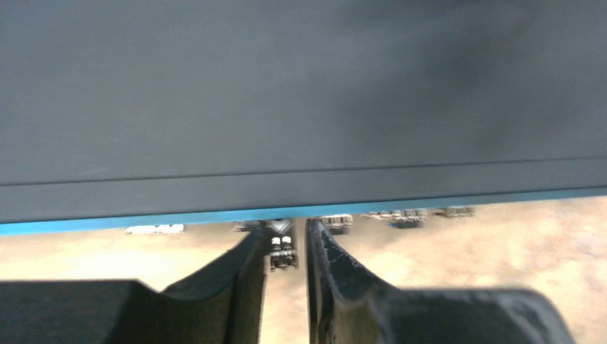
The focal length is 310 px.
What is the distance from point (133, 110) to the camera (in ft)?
0.445

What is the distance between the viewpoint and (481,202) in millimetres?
155

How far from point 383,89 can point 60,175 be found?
0.150m

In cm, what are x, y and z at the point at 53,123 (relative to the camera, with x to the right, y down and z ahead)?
(-11.0, -2.2, 13.1)

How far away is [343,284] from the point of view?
0.078 metres

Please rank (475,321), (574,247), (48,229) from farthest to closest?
(574,247)
(48,229)
(475,321)

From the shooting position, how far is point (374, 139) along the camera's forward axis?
0.148 metres

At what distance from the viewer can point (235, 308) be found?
68 mm

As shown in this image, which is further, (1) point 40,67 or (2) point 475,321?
(1) point 40,67

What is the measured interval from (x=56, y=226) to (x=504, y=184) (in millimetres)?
208

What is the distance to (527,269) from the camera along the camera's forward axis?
0.203 metres

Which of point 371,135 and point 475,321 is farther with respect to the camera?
point 371,135

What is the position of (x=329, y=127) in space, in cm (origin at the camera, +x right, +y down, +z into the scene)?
(1.0, -2.2, 14.6)

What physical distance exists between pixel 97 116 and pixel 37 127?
0.025 metres

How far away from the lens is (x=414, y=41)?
15.5 cm

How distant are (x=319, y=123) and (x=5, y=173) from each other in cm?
13.5

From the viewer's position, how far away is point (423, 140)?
15.1 cm

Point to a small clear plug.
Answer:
[283, 251]
